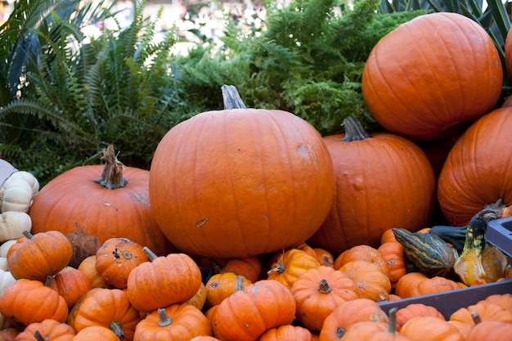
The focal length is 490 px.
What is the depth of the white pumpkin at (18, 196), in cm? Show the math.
Edge pixels: (17, 179), (17, 211)
Actual span ~ 17.4 cm
Span in pixels = 211 - 179 = 32 px
Distance = focal length * actual span / span in pixels = 490 * 17.4 / 32 = 266.4 cm
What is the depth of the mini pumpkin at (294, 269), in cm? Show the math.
Edge pixels: (269, 279), (306, 251)
Actual span ~ 20.5 cm
Span in pixels = sqrt((306 - 269)**2 + (279 - 251)**2) = 46 px
Distance = focal length * actual span / span in pixels = 490 * 20.5 / 46 = 218.4 cm
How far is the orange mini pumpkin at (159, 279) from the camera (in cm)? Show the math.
Edge pixels: (127, 292), (200, 271)
Actual span ~ 27.4 cm
Span in pixels = sqrt((200 - 127)**2 + (292 - 271)**2) = 76 px
Distance = focal length * actual span / span in pixels = 490 * 27.4 / 76 = 176.7 cm
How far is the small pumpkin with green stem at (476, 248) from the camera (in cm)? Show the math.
Edge pixels: (483, 209), (482, 283)
Actual span ~ 31.2 cm
Span in pixels = sqrt((483 - 482)**2 + (283 - 209)**2) = 74 px
Distance = focal length * actual span / span in pixels = 490 * 31.2 / 74 = 206.6 cm
